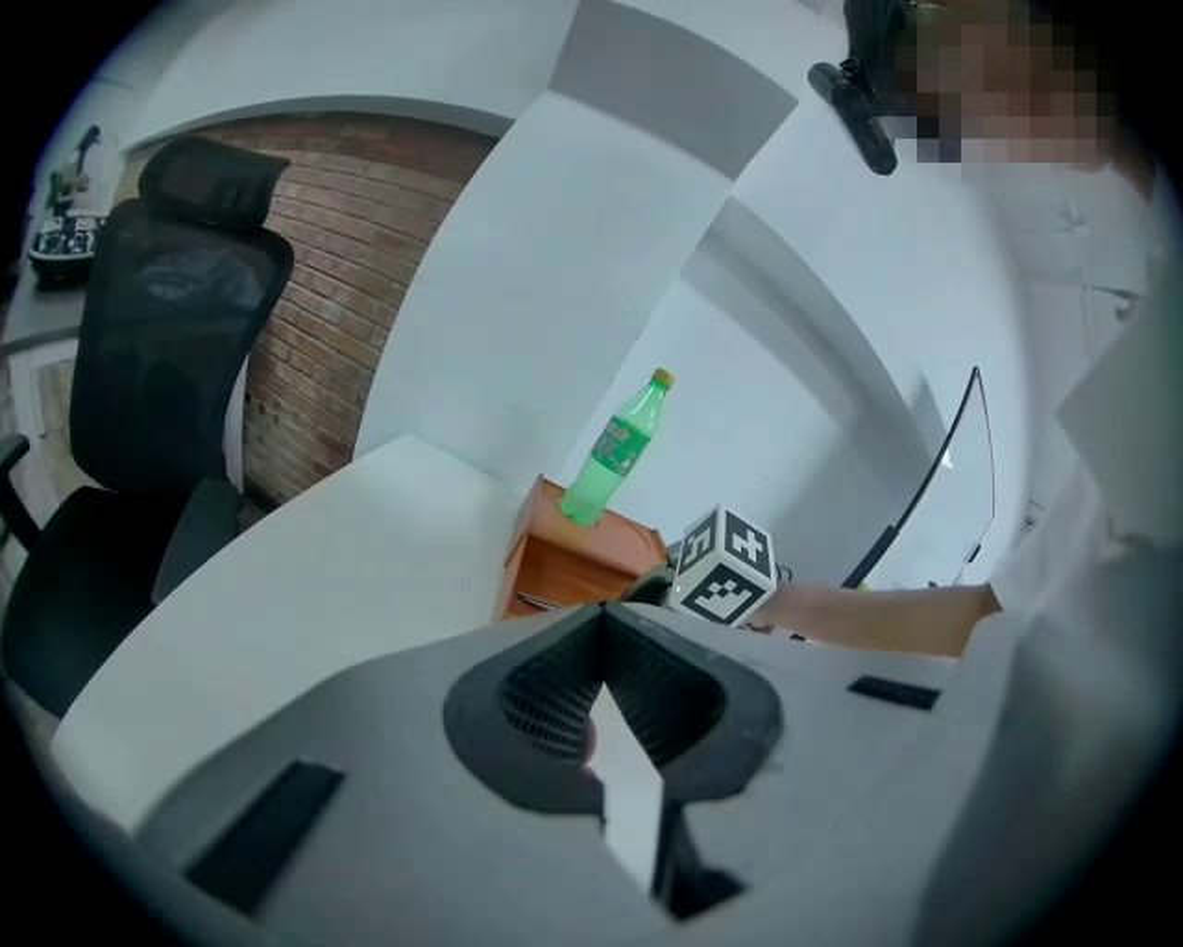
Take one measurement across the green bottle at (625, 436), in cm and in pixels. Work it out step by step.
Physical span ≈ 23.6 cm
Edge pixels: (573, 518), (667, 372)
Span in the image = sqrt((667 - 573)^2 + (518 - 372)^2) = 174 px
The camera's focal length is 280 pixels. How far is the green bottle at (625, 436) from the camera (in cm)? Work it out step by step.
Distance from the camera = focal length * physical span / span in the image = 280 * 23.6 / 174 = 38.0 cm
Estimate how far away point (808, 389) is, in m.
0.676
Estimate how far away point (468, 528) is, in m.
0.363
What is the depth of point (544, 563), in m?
0.369
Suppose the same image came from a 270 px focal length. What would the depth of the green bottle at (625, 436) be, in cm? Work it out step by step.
Distance from the camera = focal length * physical span / span in the image = 270 * 23.6 / 174 = 36.6 cm
